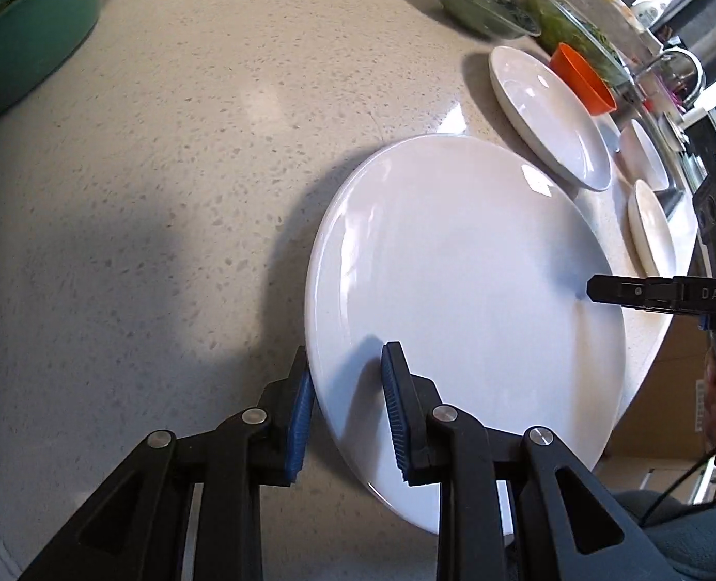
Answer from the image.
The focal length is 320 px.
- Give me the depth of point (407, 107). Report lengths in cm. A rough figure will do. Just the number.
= 22
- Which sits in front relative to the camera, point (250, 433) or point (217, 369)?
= point (250, 433)
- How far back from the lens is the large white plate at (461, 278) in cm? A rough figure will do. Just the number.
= 18
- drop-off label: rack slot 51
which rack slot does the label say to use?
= the label says to use rack slot 51.
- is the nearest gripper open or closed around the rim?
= open, with a jaw on either side of the rim
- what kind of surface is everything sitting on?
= a speckled, light-coloured countertop
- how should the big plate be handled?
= grip it gently but firmly by the rim, since it looks smooth and could slip or chip.
